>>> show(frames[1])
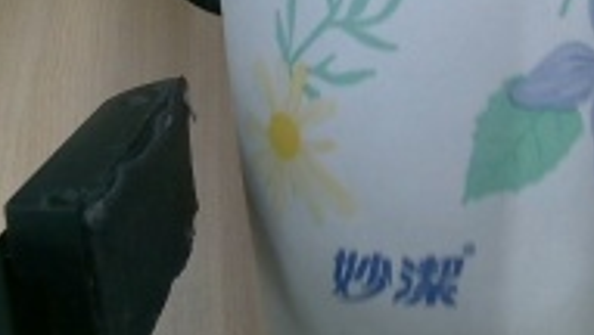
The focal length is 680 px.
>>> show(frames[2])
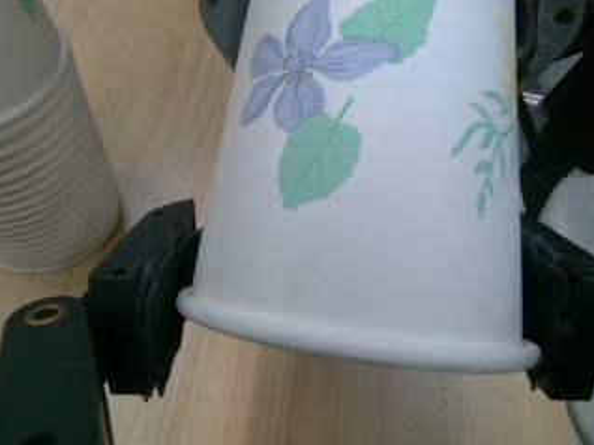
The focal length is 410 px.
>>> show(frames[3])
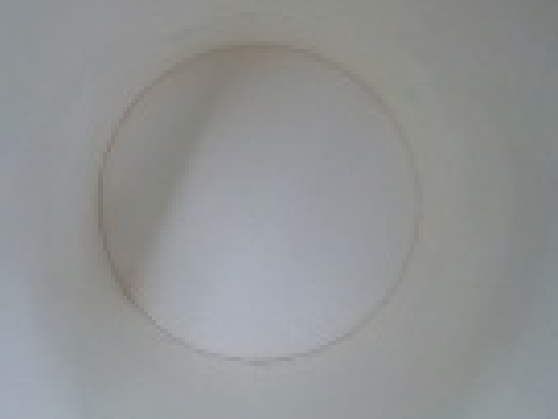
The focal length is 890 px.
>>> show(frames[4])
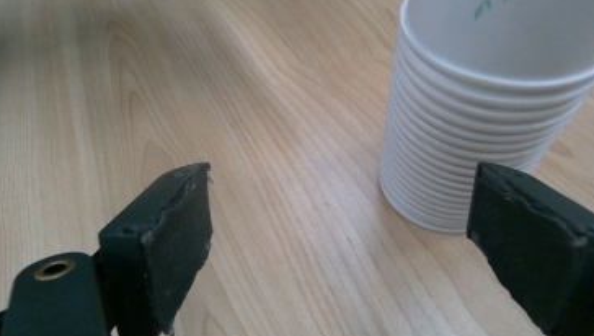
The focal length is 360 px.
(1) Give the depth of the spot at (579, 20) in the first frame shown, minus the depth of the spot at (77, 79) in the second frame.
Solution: -8 cm
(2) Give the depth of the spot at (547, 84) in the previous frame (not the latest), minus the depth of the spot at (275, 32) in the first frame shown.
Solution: 2 cm
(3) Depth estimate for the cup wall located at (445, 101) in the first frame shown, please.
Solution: 7 cm
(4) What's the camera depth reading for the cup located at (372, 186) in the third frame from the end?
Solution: 6 cm
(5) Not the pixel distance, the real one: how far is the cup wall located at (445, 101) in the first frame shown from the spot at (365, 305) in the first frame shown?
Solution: 4 cm
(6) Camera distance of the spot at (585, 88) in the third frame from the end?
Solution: 32 cm
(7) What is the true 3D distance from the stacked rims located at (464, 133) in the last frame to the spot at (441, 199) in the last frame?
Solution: 5 cm
